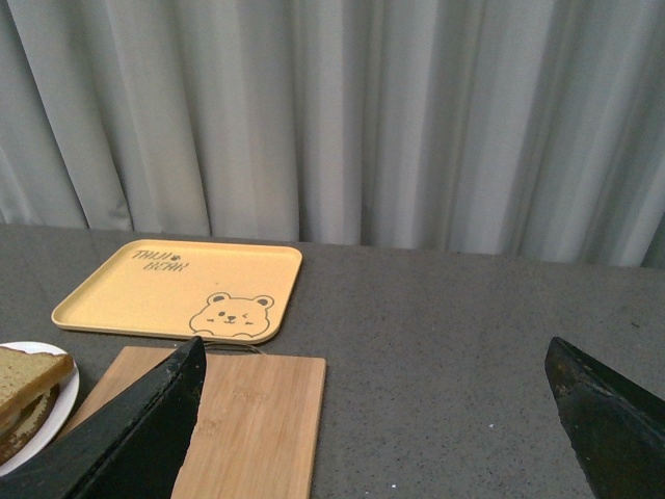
How far are the board located at (249, 417) and the tray located at (156, 290) from each other?
29.3 centimeters
Of the board located at (249, 417) and the spot at pixel (20, 305), which sits deeper in the scene?
the spot at pixel (20, 305)
Is the tray located at (156, 290) at less than 28 centimeters from the camera?
no
Could you estimate how far the spot at pixel (200, 267) is from the camera?
66.3 centimeters
If you measured from the camera, would the spot at pixel (387, 293) or the spot at pixel (162, 443) be closer?
the spot at pixel (162, 443)
Q: distance between the spot at pixel (368, 222) and the spot at pixel (482, 400)?
38.4 centimeters
Find the distance between the spot at pixel (593, 66) and the camera.
57.1 centimeters
